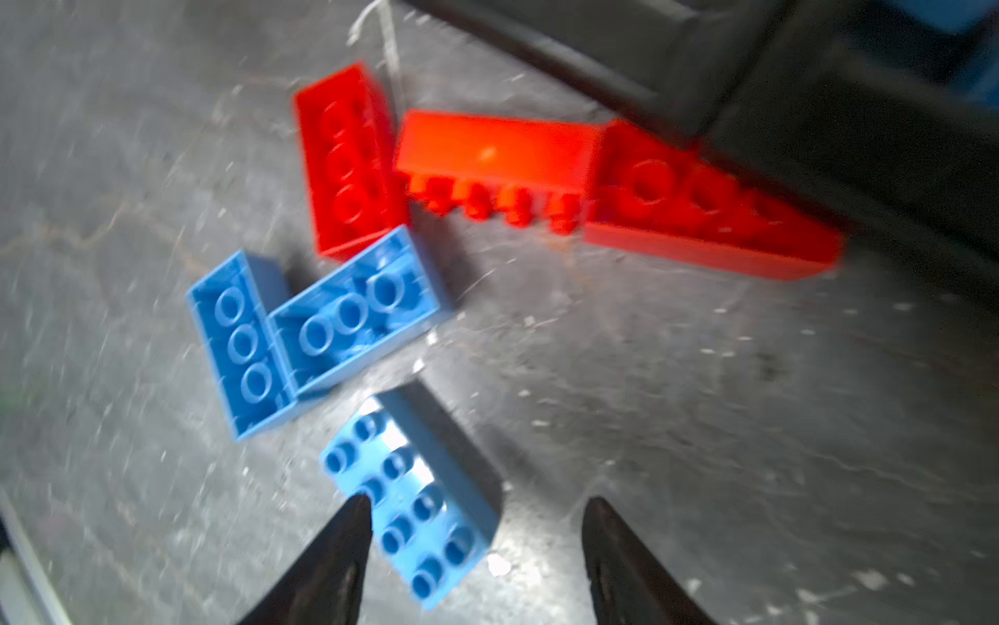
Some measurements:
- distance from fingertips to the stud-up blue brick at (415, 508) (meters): 0.033
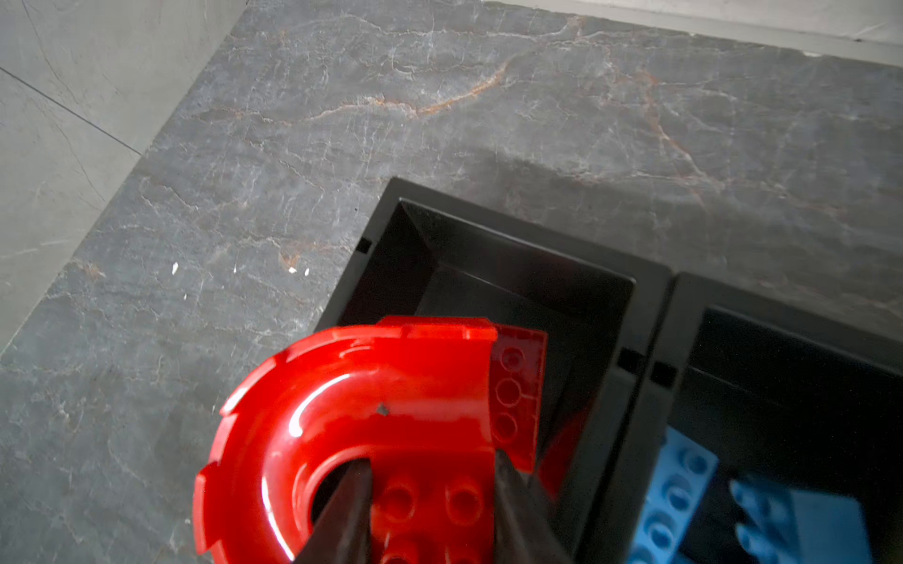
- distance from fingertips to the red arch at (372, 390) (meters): 0.029
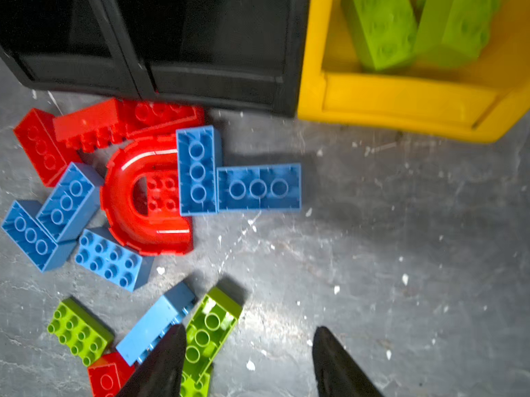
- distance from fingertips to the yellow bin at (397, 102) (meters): 0.147
